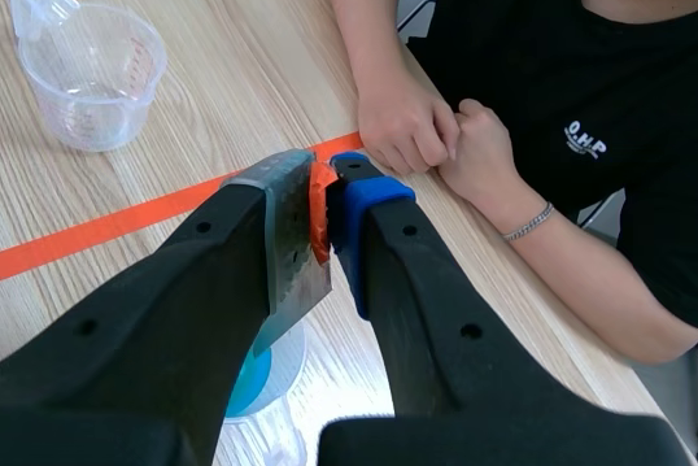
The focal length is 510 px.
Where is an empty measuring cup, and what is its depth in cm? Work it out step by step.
Location: (87, 72)
Endpoints: (49, 131), (97, 4)
Size in pixels = sqrt((97 - 49)**2 + (131 - 4)**2) = 136 px
True size ~ 10.3 cm
Distance = focal length * true size / size in pixels = 510 * 10.3 / 136 = 38.6 cm
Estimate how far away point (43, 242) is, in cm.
36.0
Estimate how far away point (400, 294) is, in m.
0.08
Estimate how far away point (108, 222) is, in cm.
38.7
